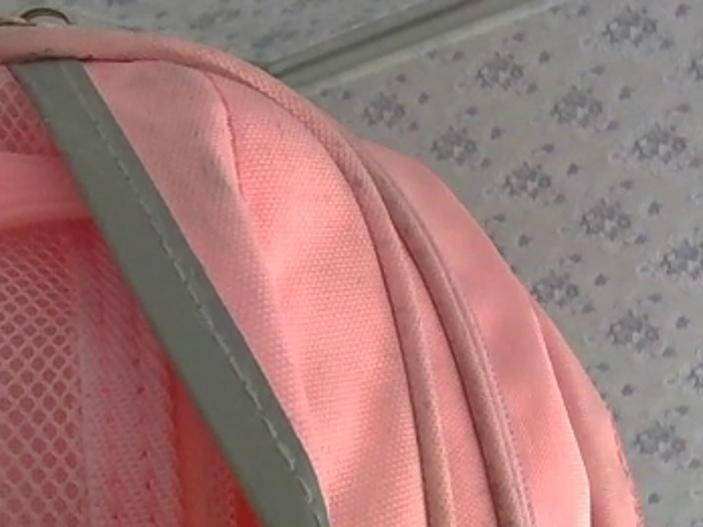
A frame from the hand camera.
dist pixel [31, 158] to pixel [617, 41] (cm) = 77.4
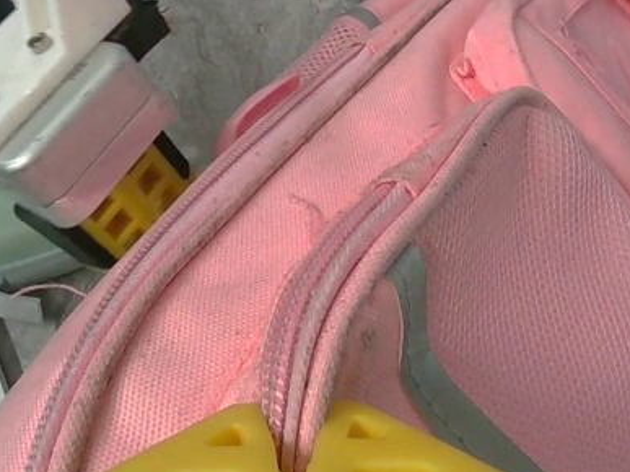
dist pixel [173, 326] to pixel [57, 15] (cm) = 8.3
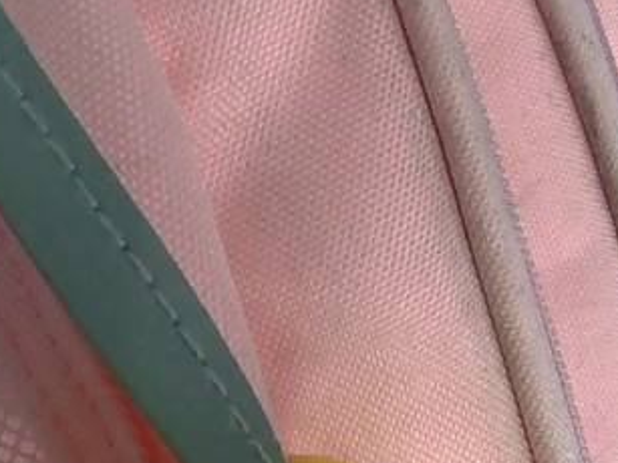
dist pixel [17, 188] to pixel [584, 347] (cm) = 9.2
